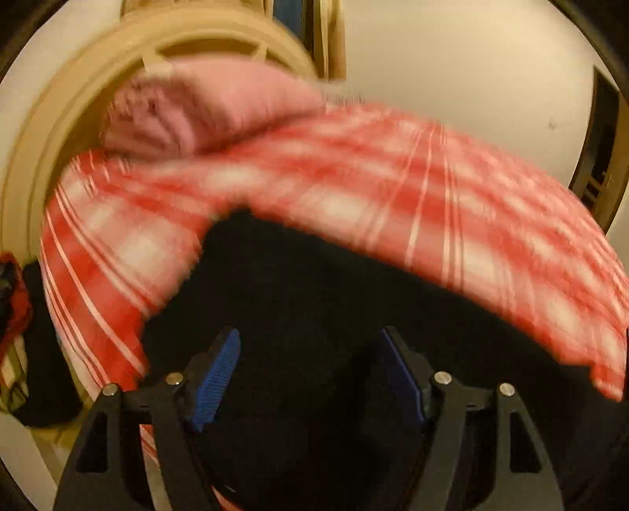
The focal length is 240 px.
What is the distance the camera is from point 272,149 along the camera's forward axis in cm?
41.1

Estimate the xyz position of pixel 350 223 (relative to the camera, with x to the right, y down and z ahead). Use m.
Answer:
(0.046, -0.047, 0.251)

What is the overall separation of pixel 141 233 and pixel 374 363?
27.7 cm

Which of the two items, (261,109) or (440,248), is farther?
(261,109)

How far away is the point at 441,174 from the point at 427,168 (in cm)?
3.1

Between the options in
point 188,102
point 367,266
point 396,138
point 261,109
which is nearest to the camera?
point 367,266

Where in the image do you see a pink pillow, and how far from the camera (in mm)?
(205, 106), 314 mm

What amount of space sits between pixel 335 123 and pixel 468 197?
436 millimetres

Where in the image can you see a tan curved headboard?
[51, 130]

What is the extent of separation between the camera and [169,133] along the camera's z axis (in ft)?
1.11

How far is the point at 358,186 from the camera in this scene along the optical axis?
315mm

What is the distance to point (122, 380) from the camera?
0.441ft

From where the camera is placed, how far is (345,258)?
0.504ft

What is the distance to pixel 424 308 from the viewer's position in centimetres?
13.5

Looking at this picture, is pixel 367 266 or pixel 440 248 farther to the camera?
pixel 440 248

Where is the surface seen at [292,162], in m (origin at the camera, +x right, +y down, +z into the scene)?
(-0.024, -0.169, 0.361)

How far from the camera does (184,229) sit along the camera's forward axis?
9.35 inches

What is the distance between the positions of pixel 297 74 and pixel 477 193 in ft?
4.36

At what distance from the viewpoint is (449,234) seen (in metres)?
0.25
